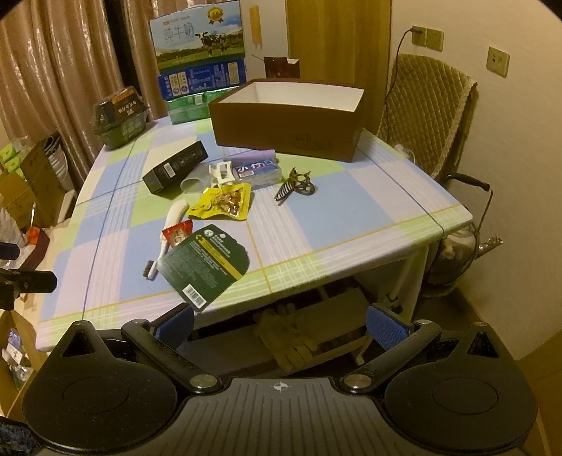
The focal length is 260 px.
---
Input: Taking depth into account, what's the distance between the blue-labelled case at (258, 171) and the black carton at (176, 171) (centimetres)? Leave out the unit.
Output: 15.7
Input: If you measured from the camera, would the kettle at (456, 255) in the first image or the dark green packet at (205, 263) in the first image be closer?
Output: dark green packet
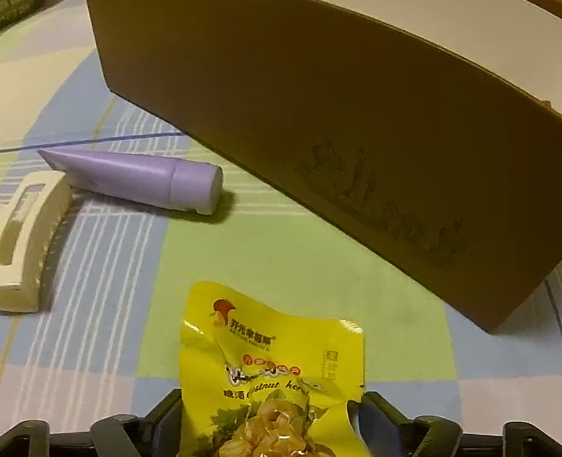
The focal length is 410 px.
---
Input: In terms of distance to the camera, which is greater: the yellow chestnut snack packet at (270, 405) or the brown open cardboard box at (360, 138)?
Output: brown open cardboard box
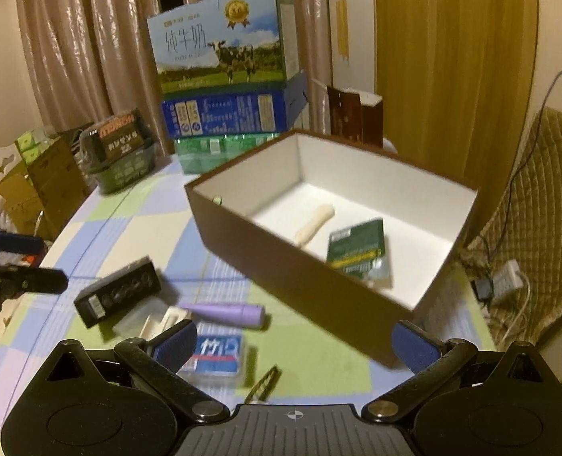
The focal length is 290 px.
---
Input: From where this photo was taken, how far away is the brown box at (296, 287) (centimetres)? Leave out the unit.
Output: 32.7
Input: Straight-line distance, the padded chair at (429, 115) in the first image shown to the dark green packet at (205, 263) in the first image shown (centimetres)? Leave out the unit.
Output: 93.7
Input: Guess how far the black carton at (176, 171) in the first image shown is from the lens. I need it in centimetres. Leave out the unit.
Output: 45.6
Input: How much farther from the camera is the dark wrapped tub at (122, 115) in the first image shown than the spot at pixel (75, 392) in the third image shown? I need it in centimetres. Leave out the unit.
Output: 55.7
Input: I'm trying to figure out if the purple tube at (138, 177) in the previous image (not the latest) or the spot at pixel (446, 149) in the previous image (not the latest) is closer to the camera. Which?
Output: spot at pixel (446, 149) in the previous image (not the latest)
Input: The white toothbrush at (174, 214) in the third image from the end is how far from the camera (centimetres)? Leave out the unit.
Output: 41.0
